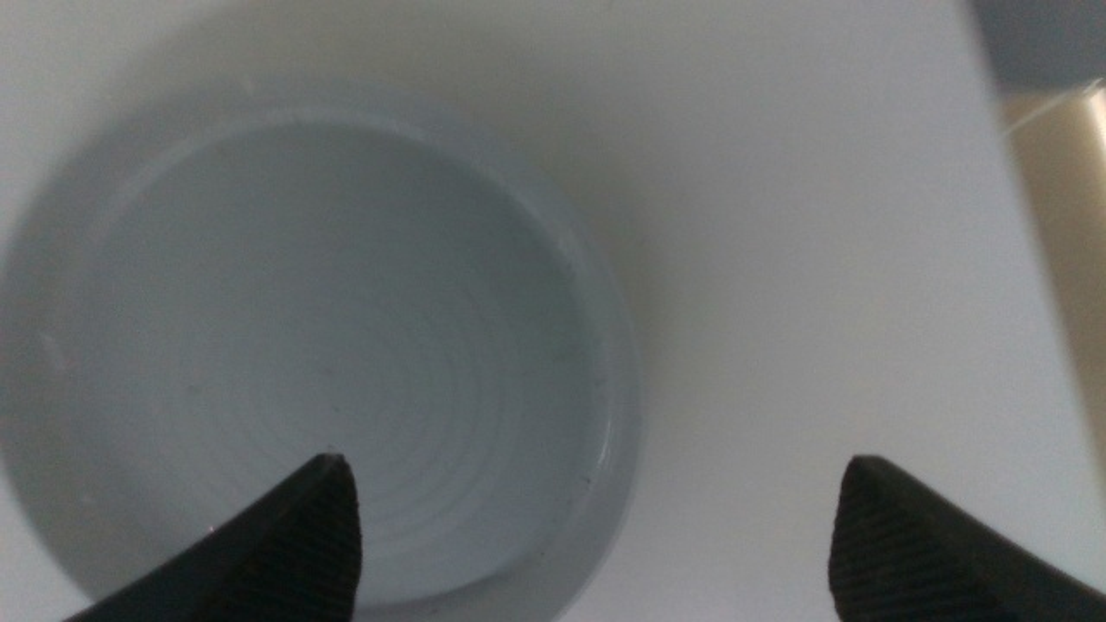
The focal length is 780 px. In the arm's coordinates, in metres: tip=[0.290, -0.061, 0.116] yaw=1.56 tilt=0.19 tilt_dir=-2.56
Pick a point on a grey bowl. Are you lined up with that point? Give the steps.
Grey bowl: pixel (320, 346)
Where the gripper would land: (618, 334)
Error right in the image: about -0.090 m
Error up in the image: about -0.004 m
Image right, in the arm's axes = (cos(yaw), sin(yaw)) = (cos(1.56), sin(1.56)) = (0.011, 1.000)
Image up, in the arm's axes = (-sin(yaw), cos(yaw)) = (-1.000, 0.011)
Move = error right * image right + error up * image up = -0.090 * (0.011, 1.000) + (-0.004) * (-1.000, 0.011) = (0.003, -0.090) m
Goal = tip + move = (0.290, -0.061) + (0.003, -0.090) = (0.293, -0.151) m
Length of the move = sqrt(0.003^2 + (-0.090)^2) = 0.090 m
Lined up (within 0.02 m)? 0.090 >= 0.02, so no
